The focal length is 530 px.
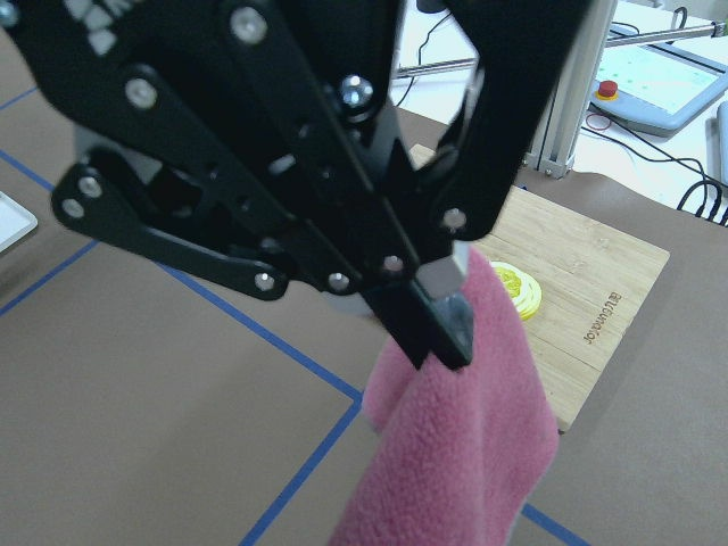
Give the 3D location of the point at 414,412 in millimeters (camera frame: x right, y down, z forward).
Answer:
(14, 40, 149)

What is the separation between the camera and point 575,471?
1.448 feet

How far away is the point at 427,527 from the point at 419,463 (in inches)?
0.63

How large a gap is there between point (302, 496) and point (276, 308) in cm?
20.0

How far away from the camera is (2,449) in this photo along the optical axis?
0.494 meters

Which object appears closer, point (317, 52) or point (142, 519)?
point (317, 52)

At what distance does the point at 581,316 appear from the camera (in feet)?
1.702

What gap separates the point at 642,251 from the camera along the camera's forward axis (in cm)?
56.4

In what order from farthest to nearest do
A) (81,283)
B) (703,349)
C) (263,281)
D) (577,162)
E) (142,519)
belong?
(577,162)
(81,283)
(703,349)
(142,519)
(263,281)

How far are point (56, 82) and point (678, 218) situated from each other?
0.657 meters

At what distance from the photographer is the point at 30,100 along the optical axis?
88.2 cm

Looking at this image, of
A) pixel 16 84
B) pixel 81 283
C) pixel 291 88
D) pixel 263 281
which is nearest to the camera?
pixel 291 88

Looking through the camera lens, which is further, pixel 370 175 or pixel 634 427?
pixel 634 427

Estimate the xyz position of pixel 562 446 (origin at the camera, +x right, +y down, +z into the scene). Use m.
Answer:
(0.170, 0.152, 0.455)

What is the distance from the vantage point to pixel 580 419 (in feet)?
1.537

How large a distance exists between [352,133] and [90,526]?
47.8cm

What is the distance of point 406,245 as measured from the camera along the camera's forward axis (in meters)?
0.123

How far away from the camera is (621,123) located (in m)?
0.883

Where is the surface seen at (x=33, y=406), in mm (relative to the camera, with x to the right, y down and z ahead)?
(-330, 135, 521)

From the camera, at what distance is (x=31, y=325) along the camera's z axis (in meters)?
0.584

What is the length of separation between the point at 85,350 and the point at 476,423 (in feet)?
1.711

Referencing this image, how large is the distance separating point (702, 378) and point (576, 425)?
0.430ft

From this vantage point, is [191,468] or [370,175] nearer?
[370,175]
